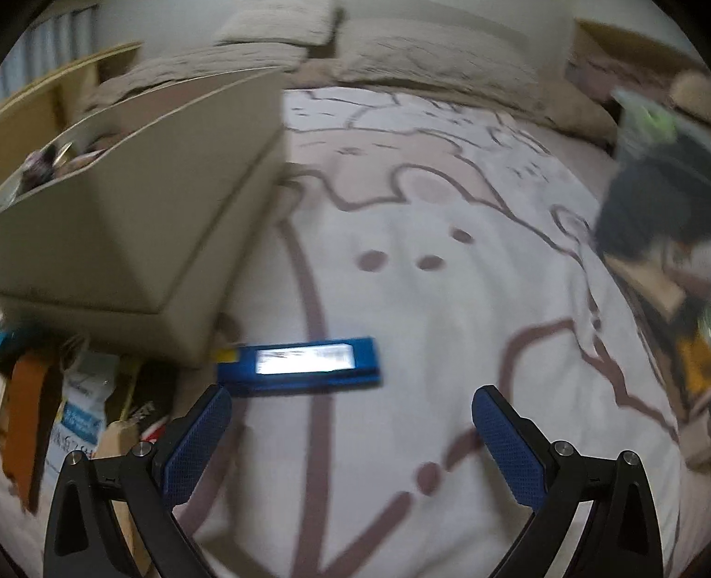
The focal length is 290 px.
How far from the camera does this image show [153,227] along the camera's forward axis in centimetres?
9.0

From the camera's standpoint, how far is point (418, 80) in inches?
24.28

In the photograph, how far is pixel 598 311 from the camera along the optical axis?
176mm

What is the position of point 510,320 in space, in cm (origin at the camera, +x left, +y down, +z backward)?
(-9.8, 1.8, -16.1)

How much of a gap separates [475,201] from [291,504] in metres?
0.29

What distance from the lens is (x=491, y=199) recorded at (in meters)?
0.27

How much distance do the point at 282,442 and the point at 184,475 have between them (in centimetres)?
5.6

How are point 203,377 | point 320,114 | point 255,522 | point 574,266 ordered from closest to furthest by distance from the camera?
point 255,522
point 203,377
point 574,266
point 320,114

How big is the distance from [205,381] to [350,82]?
78.6 cm

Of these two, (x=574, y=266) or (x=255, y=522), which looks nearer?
(x=255, y=522)

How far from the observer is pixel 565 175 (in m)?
0.37

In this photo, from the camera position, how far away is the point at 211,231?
5.48 inches

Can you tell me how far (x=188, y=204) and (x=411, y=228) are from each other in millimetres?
162

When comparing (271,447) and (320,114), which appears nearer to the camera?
(271,447)

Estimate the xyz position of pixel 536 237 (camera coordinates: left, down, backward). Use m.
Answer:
(-0.174, -0.052, -0.232)

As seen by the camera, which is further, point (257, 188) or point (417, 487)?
point (257, 188)

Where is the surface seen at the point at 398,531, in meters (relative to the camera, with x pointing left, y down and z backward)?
(-0.018, 0.097, -0.084)

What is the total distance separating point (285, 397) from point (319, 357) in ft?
0.09

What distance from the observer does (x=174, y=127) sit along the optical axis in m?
0.09

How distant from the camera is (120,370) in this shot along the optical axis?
115mm

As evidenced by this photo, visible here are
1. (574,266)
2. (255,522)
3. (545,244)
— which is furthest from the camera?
(545,244)

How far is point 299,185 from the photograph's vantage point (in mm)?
258

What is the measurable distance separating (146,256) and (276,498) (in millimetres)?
111
